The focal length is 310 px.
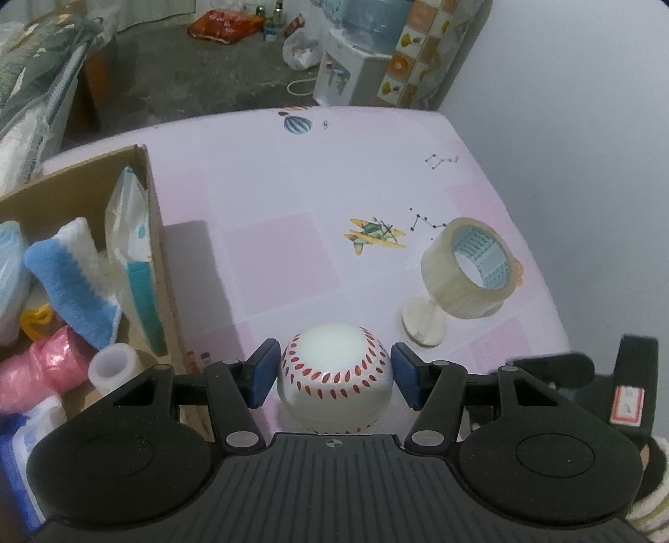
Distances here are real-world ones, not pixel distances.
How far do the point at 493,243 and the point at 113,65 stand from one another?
202.8cm

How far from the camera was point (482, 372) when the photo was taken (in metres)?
0.298

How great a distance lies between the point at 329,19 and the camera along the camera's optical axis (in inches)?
48.72

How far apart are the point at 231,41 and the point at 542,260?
1905 millimetres

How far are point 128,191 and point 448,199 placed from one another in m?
0.372

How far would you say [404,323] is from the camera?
0.297m

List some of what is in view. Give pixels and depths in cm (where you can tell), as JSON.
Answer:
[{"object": "round cream puff", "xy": [422, 322], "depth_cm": 30.2}, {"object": "small white roll", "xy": [111, 368], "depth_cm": 18.4}, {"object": "pink table", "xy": [272, 188], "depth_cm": 33.7}, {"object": "ball", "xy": [337, 364], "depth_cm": 12.3}, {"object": "tape roll", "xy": [456, 276], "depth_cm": 27.8}, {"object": "plastic packet", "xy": [130, 251]}]

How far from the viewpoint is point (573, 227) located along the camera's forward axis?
66.3cm

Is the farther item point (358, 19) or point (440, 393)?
point (358, 19)

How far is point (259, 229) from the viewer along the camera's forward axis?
1.015ft

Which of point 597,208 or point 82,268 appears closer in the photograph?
point 82,268

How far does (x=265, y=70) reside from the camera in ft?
4.222

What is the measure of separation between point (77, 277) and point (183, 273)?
0.105 metres

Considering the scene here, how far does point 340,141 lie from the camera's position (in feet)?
1.311

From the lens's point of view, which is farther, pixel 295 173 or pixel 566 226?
pixel 566 226

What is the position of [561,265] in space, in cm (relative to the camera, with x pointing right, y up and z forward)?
(64.9, 2.7, 73.3)

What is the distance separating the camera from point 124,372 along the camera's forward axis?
0.185 metres

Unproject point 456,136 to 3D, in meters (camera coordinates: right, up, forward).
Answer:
(0.213, 0.245, 0.488)
